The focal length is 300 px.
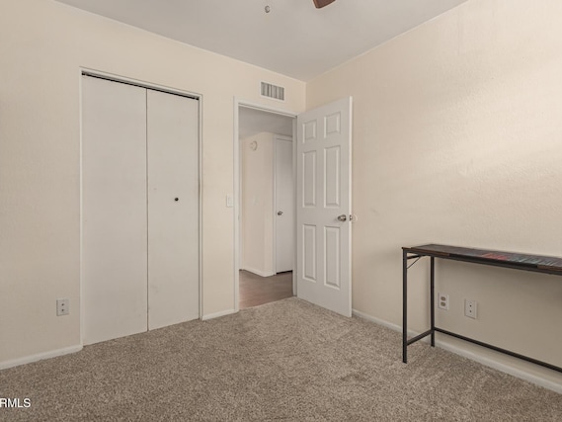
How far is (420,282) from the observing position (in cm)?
239

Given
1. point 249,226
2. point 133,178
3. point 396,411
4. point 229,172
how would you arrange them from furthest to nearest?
point 249,226
point 229,172
point 133,178
point 396,411

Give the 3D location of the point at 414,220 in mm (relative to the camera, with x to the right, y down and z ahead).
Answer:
(1053, 78, 2419)

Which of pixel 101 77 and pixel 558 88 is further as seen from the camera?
pixel 101 77

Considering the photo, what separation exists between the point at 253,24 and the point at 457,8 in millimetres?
1457

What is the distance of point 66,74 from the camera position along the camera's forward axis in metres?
2.11

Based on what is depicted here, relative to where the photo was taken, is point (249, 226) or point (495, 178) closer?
point (495, 178)

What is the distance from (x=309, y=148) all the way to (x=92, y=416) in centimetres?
272

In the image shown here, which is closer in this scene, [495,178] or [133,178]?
[495,178]

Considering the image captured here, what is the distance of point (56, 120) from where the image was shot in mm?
2082

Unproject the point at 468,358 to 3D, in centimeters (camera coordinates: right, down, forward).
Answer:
(128, 100, 209)

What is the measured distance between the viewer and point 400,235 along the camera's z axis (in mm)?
2519

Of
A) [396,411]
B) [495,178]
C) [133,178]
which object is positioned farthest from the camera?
[133,178]

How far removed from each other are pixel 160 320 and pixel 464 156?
2692mm

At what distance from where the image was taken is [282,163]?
488cm

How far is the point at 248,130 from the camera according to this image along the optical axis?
15.5ft

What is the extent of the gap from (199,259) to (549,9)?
298 centimetres

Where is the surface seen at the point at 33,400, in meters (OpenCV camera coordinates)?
(-1.33, 1.02, 1.61)

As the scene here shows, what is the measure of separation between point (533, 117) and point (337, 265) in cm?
185

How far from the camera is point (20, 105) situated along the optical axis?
1.96 m

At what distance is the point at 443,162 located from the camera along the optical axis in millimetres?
2233

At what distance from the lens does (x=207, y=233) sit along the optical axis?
9.21ft

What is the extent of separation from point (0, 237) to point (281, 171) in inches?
140
